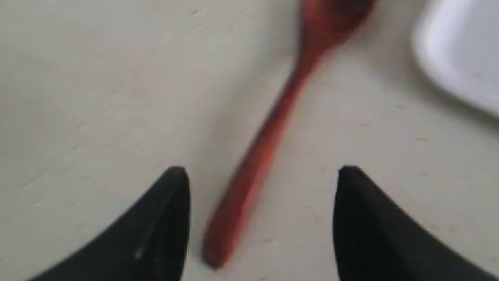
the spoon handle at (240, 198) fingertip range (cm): 9.1
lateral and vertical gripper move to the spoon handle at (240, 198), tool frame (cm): left 1.0 / down 5.2
